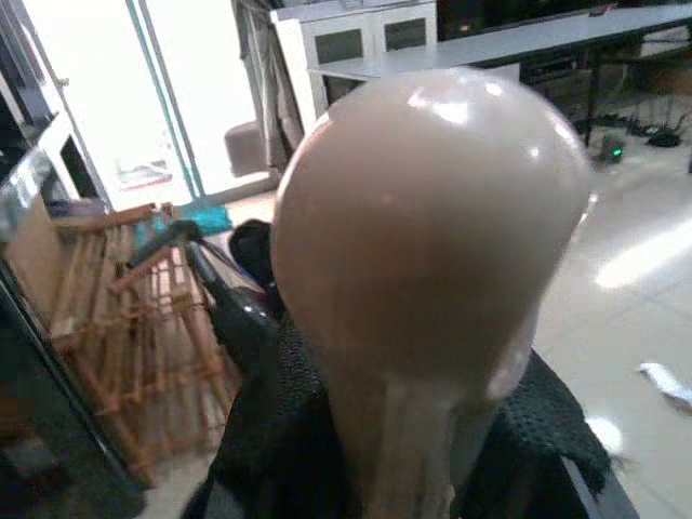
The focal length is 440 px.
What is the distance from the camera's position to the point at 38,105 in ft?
4.226

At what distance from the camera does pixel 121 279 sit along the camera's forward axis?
82.6 cm

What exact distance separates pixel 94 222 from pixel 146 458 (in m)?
0.580

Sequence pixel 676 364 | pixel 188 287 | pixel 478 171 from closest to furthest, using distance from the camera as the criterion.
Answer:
pixel 478 171
pixel 188 287
pixel 676 364

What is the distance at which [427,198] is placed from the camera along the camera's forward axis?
5.2 cm

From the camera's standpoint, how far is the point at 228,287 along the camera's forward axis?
102.6cm

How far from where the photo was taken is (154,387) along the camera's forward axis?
0.873 m

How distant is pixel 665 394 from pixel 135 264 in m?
1.139

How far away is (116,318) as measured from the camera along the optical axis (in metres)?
0.762

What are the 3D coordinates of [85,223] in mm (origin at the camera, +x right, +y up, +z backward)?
(-696, 94, -1174)

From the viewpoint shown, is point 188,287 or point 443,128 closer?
point 443,128

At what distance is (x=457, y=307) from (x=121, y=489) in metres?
0.998

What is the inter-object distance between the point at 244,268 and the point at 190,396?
36.8 cm

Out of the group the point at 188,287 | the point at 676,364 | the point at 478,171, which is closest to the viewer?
the point at 478,171

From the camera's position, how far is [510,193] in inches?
2.05

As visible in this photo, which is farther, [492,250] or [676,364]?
[676,364]

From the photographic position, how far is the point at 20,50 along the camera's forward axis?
1.269 meters

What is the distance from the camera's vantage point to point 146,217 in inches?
43.75

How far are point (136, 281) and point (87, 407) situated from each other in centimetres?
23.4

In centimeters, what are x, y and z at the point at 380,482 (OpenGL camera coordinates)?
(0.4, -3.1, -6.2)

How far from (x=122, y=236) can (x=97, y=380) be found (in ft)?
1.289

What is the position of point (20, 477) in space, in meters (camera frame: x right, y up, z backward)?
(-0.665, -0.443, -0.901)
